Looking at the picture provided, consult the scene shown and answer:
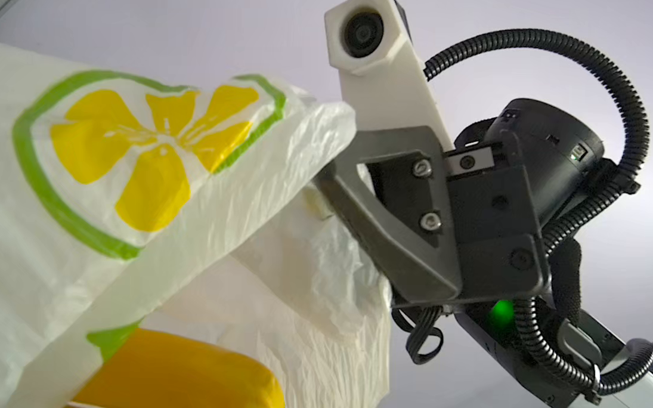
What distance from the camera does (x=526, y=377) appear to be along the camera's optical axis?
10.67 inches

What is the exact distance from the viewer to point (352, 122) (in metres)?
0.134

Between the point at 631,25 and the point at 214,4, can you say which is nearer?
the point at 214,4

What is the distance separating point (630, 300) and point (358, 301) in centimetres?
72.5

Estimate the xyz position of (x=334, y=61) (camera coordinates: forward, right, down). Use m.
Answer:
(0.211, 0.002, -0.068)

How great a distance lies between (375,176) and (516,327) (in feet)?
0.454

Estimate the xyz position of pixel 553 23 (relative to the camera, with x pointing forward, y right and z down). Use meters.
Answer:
(0.641, 0.310, -0.239)

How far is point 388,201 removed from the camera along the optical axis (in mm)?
175

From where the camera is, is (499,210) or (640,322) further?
(640,322)

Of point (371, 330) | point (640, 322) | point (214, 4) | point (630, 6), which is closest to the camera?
point (371, 330)

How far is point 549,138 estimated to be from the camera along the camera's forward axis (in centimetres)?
25.0

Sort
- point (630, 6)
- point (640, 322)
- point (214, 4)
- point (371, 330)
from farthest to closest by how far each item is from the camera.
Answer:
point (640, 322) > point (630, 6) > point (214, 4) > point (371, 330)

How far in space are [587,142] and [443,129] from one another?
0.094 metres

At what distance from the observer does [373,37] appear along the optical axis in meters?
0.205

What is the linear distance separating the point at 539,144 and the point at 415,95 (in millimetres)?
87

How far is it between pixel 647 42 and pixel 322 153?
73.1 centimetres

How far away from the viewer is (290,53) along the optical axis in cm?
58.4

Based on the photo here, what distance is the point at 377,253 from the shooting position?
0.487 feet

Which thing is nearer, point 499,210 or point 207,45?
point 499,210

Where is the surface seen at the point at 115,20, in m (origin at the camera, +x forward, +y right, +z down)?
(0.533, -0.304, -0.246)

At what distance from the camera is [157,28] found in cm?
54.5

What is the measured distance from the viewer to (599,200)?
0.250 meters

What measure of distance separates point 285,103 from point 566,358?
235mm
